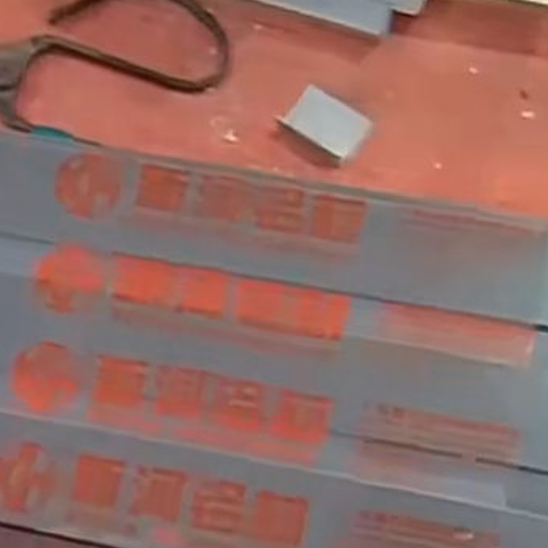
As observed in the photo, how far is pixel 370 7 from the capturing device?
0.483m

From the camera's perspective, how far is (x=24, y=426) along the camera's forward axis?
0.374 m

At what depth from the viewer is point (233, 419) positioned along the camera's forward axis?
1.210 feet

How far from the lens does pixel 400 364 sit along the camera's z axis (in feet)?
1.200

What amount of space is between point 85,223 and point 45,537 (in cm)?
11.2

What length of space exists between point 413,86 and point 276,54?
63mm

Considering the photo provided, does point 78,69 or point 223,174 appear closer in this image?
point 223,174

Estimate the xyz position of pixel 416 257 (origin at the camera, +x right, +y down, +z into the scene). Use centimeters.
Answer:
(5.0, -0.6, 37.9)

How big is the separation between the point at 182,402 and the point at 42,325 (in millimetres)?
57

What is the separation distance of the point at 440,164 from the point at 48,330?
191 mm

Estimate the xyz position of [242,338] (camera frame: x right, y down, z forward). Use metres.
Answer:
(-0.011, 0.022, 0.374)

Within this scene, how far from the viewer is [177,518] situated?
36.4 cm

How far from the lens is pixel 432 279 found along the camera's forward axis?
0.377m

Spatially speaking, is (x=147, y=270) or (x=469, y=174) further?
(x=469, y=174)

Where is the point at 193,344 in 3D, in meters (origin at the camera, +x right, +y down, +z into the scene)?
(-0.028, 0.025, 0.375)

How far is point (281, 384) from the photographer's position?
369mm

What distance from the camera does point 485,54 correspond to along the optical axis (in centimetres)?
48.4

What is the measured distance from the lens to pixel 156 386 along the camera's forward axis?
0.374 m

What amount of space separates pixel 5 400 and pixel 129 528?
0.063 m

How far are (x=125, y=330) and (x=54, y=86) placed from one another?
166mm

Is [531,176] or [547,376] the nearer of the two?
[547,376]
